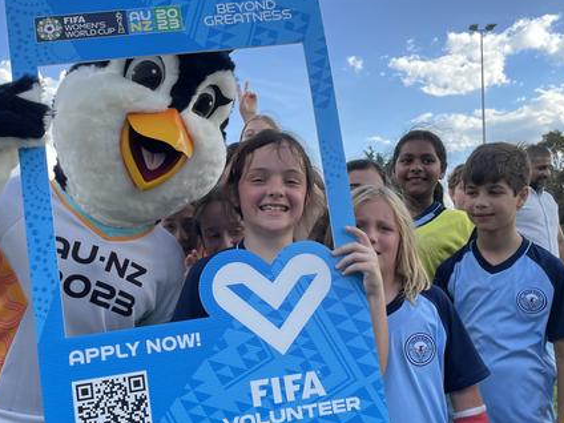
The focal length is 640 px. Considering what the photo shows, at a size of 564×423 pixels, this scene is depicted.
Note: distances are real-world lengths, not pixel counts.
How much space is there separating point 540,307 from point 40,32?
1.85 m

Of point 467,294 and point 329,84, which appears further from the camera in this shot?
point 467,294

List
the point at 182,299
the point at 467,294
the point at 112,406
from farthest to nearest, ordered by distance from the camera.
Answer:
the point at 467,294, the point at 182,299, the point at 112,406

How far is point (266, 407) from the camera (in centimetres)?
133

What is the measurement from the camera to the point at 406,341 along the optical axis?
1.85 m

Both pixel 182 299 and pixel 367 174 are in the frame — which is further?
pixel 367 174

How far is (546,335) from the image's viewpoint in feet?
7.56

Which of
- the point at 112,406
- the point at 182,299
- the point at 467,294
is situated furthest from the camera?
the point at 467,294

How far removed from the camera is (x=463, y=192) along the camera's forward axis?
2493 mm

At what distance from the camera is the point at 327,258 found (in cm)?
141

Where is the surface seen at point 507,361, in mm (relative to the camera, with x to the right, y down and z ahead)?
(766, 510, 2250)

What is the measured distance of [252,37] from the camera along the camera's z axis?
1.38 metres

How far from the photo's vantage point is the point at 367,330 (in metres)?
1.40

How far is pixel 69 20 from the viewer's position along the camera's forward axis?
131 cm

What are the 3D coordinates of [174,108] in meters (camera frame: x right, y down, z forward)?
(-0.28, -0.27, 1.68)

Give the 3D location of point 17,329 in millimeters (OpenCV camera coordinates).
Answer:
(-680, 303, 1629)

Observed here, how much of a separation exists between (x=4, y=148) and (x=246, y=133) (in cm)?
115

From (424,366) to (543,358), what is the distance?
0.69m

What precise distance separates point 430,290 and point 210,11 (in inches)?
45.1

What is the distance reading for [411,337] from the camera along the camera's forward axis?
6.10ft

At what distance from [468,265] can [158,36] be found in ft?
5.13

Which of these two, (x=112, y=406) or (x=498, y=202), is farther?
(x=498, y=202)

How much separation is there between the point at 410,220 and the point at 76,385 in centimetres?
118
